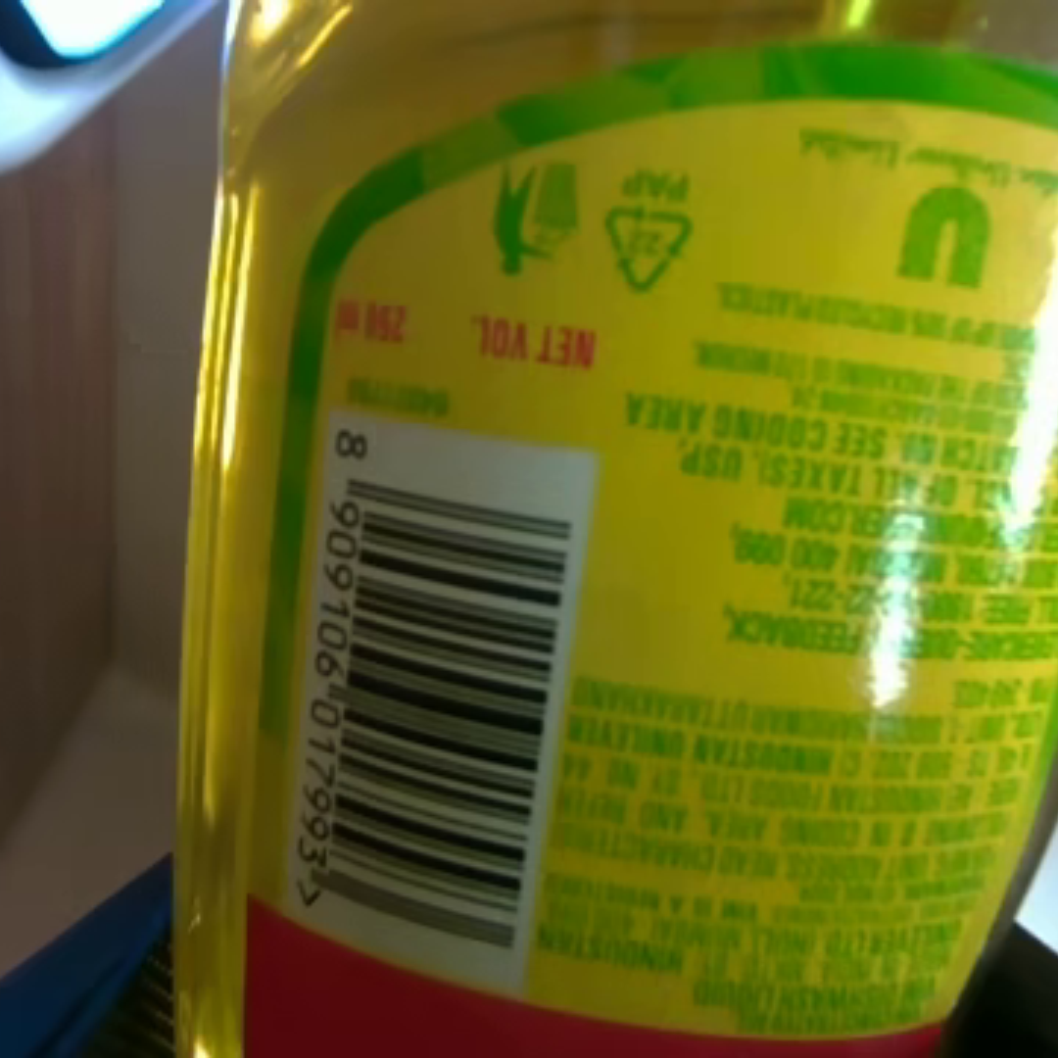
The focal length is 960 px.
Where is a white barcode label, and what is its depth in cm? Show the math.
Location: (456, 509)
Endpoints: (387, 956), (464, 433)
Apparent size = √((464 - 387)² + (956 - 433)²) = 529 px
Physical size ≈ 3.2 cm
Distance from the camera = focal length · physical size / apparent size = 960 · 3.2 / 529 = 5.8 cm
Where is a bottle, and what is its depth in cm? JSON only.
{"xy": [703, 277], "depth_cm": 5.1}
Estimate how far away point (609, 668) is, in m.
0.054
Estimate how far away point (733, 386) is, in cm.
5.2
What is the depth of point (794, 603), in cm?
5.3
